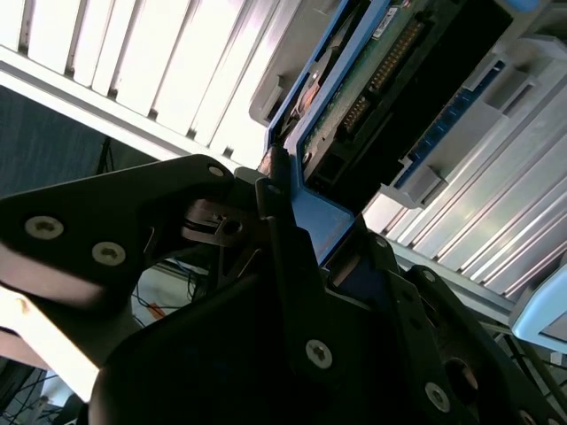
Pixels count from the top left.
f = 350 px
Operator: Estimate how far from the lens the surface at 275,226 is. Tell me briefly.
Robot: Somewhere near 0.09 meters.
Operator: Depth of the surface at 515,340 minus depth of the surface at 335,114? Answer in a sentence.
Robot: My estimate is 1.34 meters.
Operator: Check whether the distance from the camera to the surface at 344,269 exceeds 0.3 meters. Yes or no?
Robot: no
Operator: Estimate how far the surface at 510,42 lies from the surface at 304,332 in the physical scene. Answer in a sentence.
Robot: They're about 0.34 meters apart.
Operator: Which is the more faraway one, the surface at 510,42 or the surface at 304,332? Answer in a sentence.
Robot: The surface at 510,42 is the more distant one.
